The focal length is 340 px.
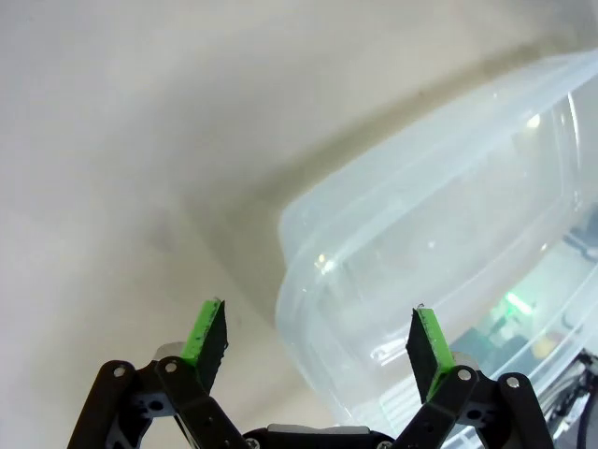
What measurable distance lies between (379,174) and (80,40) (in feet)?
0.617

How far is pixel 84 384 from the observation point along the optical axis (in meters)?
0.189

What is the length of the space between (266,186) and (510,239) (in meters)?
0.219

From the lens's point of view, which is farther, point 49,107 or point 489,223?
point 489,223

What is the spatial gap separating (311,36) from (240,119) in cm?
6.1

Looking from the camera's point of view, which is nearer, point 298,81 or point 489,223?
point 298,81

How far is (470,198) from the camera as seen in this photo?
228 mm

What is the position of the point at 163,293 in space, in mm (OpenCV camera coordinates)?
(-79, 37, 186)

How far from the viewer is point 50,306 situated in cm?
16.7

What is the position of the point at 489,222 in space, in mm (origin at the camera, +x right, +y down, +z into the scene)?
(152, -6, 242)

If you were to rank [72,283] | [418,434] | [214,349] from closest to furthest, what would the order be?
[418,434], [214,349], [72,283]

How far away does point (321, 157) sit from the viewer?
18.8 centimetres

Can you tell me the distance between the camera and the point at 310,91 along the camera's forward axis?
174 mm

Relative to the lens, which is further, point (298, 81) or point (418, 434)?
point (298, 81)

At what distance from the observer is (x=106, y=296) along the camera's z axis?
176mm

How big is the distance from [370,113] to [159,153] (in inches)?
4.72

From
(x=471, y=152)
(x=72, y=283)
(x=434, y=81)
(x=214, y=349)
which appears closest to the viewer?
(x=214, y=349)

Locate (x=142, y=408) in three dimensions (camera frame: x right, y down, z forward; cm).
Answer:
(-5.0, 5.7, 9.0)

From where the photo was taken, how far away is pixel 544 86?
0.719 feet

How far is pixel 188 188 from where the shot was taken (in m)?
0.172

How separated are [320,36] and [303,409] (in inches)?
10.48

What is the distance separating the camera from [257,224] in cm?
18.9

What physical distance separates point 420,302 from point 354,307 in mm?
58
